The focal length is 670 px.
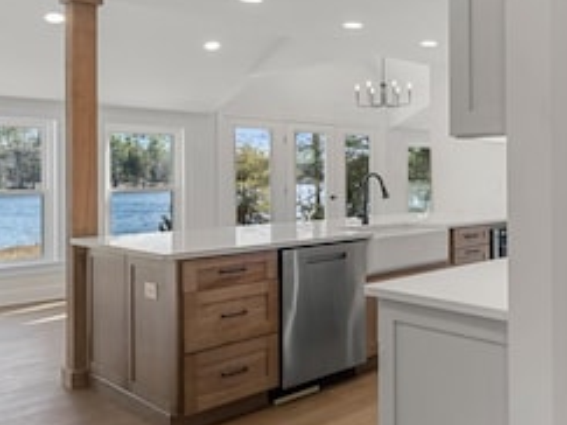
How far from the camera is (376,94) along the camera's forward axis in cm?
814

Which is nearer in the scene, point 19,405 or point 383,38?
point 19,405

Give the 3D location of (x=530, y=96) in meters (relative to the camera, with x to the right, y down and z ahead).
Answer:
(0.54, -0.25, 1.37)

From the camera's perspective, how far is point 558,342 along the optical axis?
1373 millimetres

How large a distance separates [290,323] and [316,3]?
7.23ft

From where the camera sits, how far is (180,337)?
3.39 meters

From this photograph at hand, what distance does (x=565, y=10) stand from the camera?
133 cm

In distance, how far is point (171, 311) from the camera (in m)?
3.41

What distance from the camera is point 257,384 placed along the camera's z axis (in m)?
3.63

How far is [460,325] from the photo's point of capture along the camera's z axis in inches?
70.7

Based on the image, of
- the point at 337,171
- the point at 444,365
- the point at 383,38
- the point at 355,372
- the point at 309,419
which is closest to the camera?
the point at 444,365

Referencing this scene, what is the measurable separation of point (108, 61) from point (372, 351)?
3.91 metres

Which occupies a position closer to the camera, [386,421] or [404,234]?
[386,421]

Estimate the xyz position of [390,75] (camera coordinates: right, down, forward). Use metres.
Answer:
(1.43, -1.80, 8.59)

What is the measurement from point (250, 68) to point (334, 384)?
13.5 feet

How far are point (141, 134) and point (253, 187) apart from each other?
4.62 feet

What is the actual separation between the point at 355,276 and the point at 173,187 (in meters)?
4.23

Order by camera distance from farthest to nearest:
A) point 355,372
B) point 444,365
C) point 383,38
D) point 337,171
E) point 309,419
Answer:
point 337,171 > point 383,38 > point 355,372 > point 309,419 > point 444,365

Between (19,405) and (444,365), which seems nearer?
(444,365)

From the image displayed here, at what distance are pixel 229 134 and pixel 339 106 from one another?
1.55 meters

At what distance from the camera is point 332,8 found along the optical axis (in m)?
4.69

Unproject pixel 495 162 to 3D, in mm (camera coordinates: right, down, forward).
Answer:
(2925, -692, 8756)

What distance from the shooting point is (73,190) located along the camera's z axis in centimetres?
422
